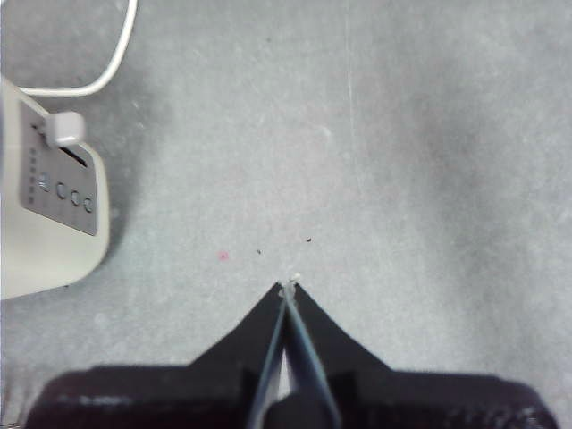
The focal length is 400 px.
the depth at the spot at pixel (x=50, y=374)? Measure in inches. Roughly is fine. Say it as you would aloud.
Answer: Fifteen inches
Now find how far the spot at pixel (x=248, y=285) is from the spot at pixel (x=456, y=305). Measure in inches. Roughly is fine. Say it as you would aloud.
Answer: Eight inches
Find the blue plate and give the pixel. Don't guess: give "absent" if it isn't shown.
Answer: absent
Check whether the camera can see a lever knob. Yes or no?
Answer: Yes
